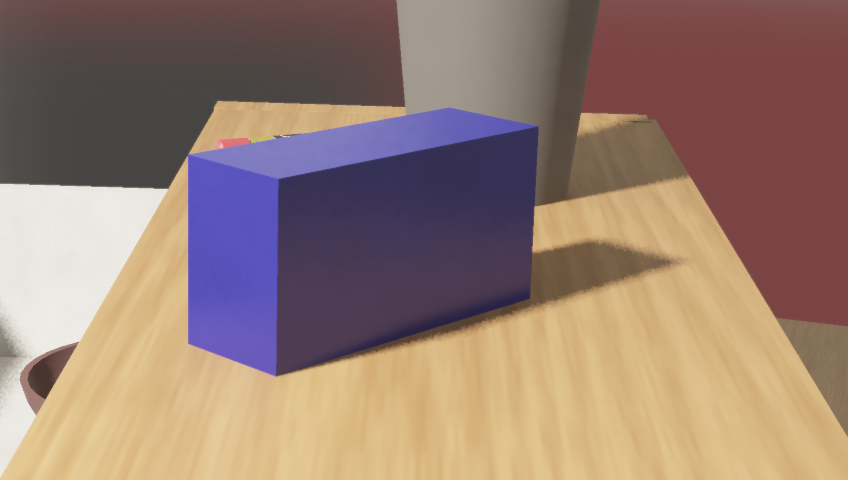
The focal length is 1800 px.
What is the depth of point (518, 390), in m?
0.46
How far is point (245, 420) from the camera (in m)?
0.43
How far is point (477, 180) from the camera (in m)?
0.51
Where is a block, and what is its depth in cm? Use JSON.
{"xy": [357, 235], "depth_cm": 47.4}
